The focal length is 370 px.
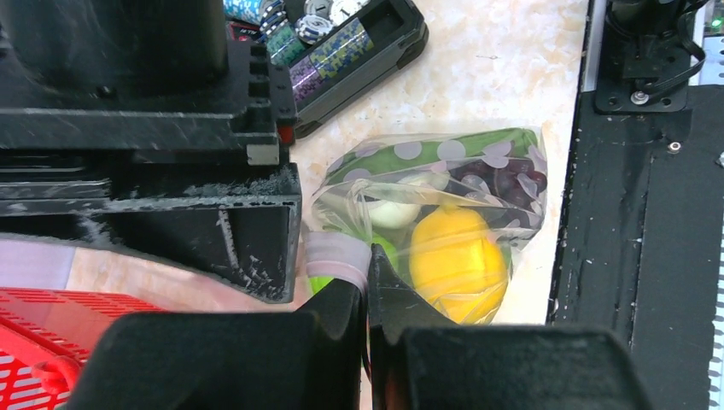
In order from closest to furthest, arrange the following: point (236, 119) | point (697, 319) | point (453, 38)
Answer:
point (236, 119), point (697, 319), point (453, 38)

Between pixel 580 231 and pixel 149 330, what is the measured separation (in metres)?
0.376

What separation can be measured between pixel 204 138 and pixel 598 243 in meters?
0.349

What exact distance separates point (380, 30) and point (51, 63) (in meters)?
0.367

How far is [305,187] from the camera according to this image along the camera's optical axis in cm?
46.1

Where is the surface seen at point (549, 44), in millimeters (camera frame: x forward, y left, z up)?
(380, -188, 166)

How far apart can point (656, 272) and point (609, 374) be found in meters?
0.363

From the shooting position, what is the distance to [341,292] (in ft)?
0.312

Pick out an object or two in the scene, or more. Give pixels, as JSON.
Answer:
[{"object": "pink zipper", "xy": [337, 255]}, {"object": "yellow lemon", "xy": [457, 260]}]

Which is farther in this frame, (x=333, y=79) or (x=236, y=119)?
(x=333, y=79)

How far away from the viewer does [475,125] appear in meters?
0.395

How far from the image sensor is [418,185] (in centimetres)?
29.3

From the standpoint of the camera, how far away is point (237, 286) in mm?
157

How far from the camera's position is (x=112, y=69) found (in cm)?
9.2

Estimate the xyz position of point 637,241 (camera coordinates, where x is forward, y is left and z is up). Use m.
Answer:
(0.322, -0.237, -0.032)

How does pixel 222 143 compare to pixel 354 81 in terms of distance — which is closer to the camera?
pixel 222 143

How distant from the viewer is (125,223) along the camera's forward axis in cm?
11.9

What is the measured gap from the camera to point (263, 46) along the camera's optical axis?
0.477ft
